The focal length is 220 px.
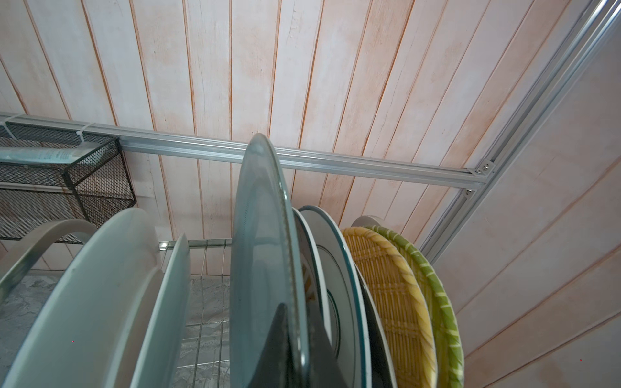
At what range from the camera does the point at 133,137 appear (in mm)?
409

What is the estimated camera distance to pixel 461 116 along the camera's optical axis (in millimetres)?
439

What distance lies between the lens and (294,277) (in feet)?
0.24

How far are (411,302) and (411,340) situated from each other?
0.075 feet

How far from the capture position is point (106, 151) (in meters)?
0.38

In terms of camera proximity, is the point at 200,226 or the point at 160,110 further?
the point at 200,226

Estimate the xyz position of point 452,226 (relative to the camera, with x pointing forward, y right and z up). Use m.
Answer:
(0.573, 0.411, -0.087)

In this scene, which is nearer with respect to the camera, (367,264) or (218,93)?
(367,264)

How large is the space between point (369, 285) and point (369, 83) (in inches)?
13.63

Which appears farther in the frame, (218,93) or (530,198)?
(530,198)

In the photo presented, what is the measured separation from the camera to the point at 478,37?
14.58 inches

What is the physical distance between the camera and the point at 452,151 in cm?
47.8

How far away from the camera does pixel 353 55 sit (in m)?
0.38

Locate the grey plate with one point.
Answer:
(262,235)

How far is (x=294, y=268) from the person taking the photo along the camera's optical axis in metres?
0.07

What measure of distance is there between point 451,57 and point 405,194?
0.906 ft

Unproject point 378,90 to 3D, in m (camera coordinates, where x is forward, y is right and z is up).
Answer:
(0.413, 0.155, 0.180)

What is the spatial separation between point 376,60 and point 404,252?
33.5 cm
